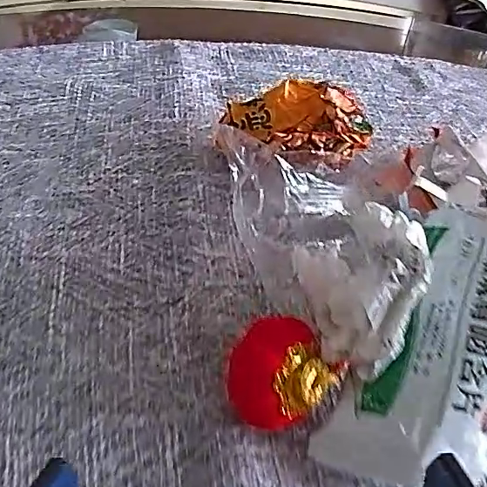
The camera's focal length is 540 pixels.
Is the white-and-green packet to the right of the red round ornament or to the left of it, in the image?
Right
Would the robot find the red round ornament narrow enough for its fingers, which open to 3.1 in?
Yes
The orange foil wrapper: which way does the white-and-green packet have to move to get there, right or left?
Left
Should the red round ornament go down or up in the frame in order to reach the orange foil wrapper?
Up
